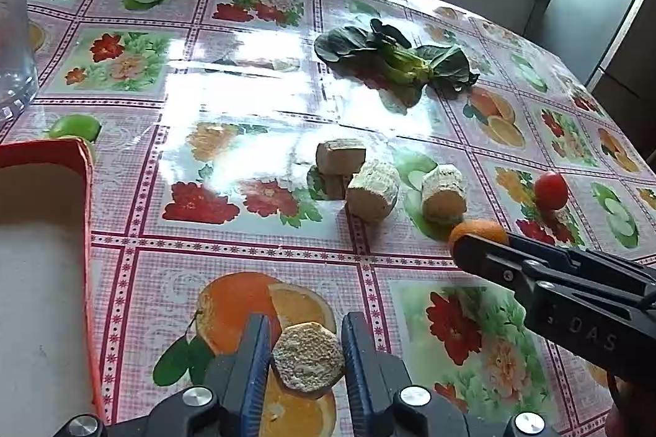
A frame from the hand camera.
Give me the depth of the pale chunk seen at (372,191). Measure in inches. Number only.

8.2

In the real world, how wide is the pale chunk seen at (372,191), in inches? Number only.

1.1

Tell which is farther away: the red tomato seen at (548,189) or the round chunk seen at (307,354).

red tomato

